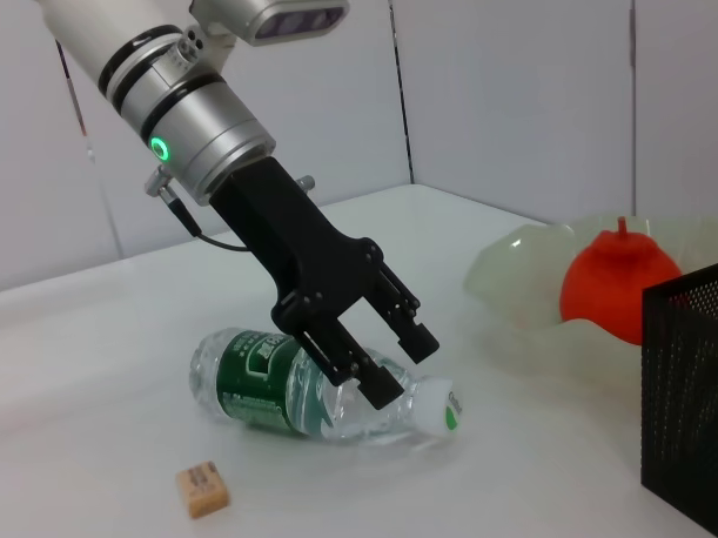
Question: What's the depth to the bottle seen at (x=301, y=390)? (in cm) Roughly is fine. Just the number.
Answer: 42

Question: How much larger is the depth of the point at (x=562, y=365) than that of the point at (x=301, y=217)? (in cm) Roughly is fine. Just the number.
Answer: 12

Question: What depth does the camera see the point at (x=488, y=493) at? (in cm) Roughly is fine. Just the number.
Answer: 38

Question: Give me the depth of the point at (x=232, y=424). (in cm) Roughly is fine. Just the number.
Answer: 48

Question: From the camera's point of view, how much farther is the point at (x=450, y=166) than the point at (x=418, y=236)? (in cm) Roughly is fine. Just the number.
Answer: 12

Question: Give me the range from the camera to the point at (x=46, y=461). (in cm) Roughly is fine. Just the number.
Answer: 47

Question: What's the distance between the bottle seen at (x=301, y=390) and the point at (x=562, y=365)? (in cm) Roughly is fine. Just the number.
Answer: 18

Question: Please estimate how far the point at (x=488, y=493) lies from the point at (x=450, y=166). (in cm) Roughly is fine. Just the number.
Answer: 59

